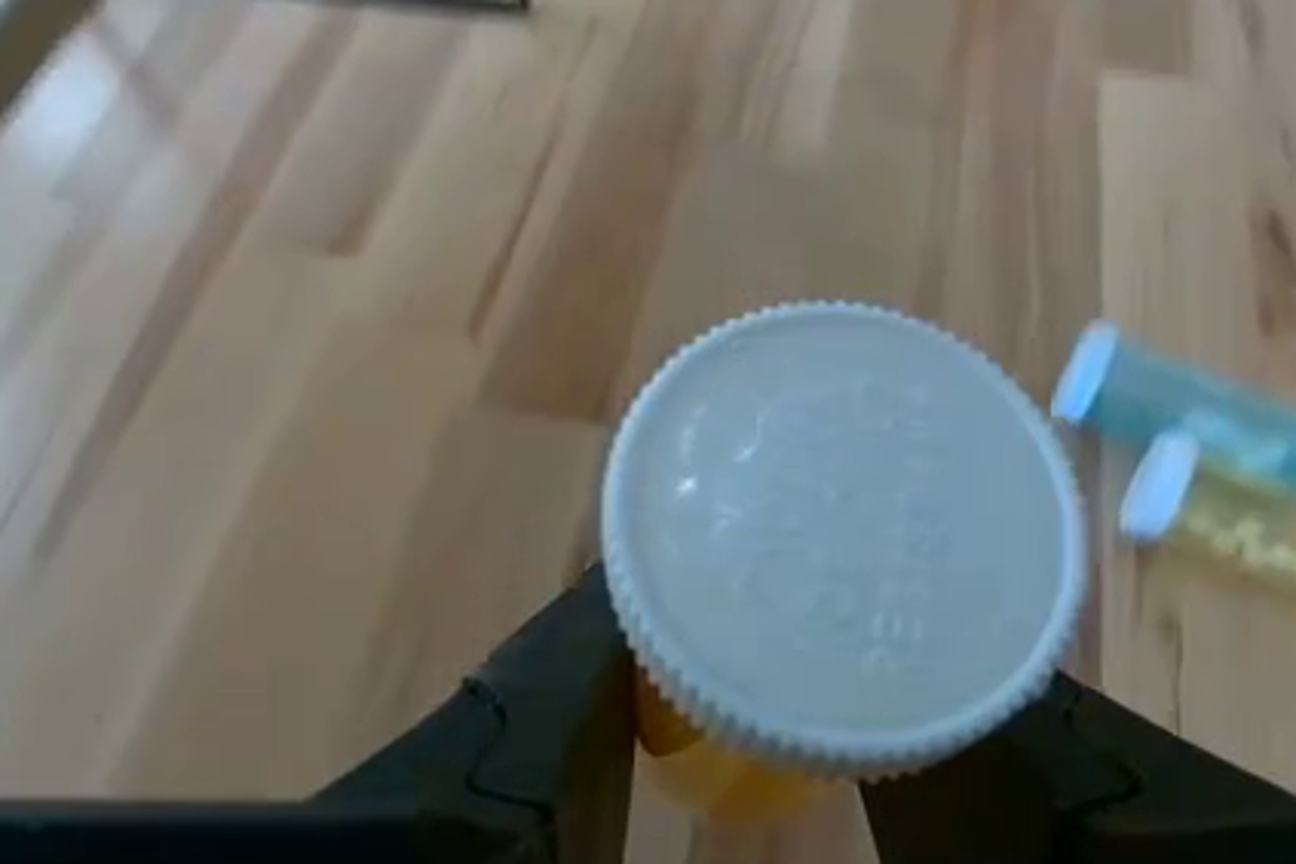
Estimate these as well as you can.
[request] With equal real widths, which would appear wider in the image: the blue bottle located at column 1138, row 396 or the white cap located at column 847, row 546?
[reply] the white cap
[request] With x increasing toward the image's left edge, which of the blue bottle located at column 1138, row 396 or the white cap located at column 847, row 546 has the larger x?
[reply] the white cap
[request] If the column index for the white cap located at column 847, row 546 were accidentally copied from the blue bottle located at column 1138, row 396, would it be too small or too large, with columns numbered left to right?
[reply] too large
